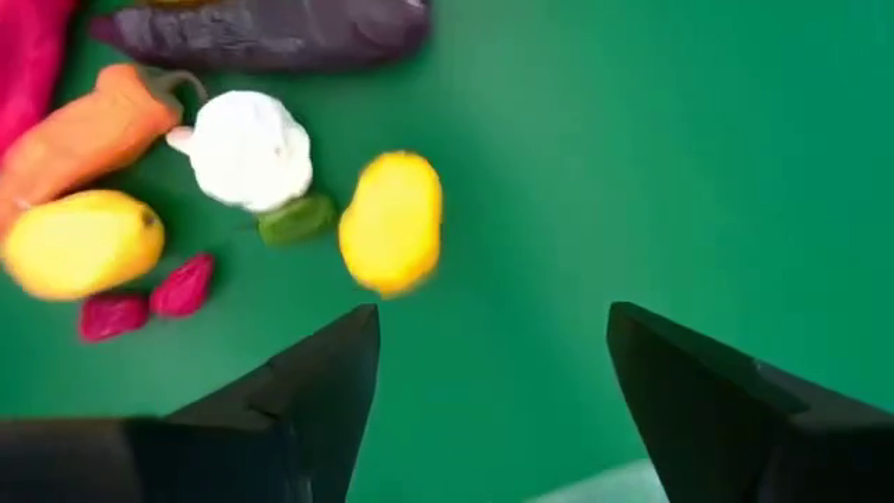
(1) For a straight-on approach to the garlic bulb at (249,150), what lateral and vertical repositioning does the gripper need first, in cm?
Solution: 10.0 left, then 2.8 up
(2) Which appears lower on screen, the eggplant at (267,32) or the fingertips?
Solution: the fingertips
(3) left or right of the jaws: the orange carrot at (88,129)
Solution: left
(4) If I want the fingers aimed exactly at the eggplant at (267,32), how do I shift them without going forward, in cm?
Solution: 9.0 left, then 7.7 up
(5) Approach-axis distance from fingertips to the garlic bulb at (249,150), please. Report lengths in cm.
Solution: 11.1
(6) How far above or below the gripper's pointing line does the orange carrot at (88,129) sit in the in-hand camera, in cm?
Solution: 3.6 up
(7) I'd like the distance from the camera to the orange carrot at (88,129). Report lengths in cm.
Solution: 20.6
